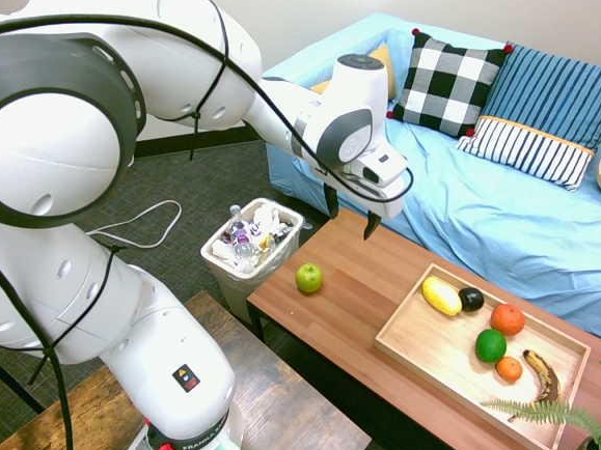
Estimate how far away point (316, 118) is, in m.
0.559
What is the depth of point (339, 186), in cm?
77.0
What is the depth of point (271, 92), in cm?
59.2
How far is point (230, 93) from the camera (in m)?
0.362
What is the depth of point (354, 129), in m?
0.560
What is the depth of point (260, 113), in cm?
59.2
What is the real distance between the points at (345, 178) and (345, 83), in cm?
20.8
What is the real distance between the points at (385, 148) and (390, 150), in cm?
0.9
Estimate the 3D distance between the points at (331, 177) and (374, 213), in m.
0.105
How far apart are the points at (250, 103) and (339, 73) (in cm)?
23.9
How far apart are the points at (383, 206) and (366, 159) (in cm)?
9.5
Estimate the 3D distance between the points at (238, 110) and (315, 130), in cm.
19.2
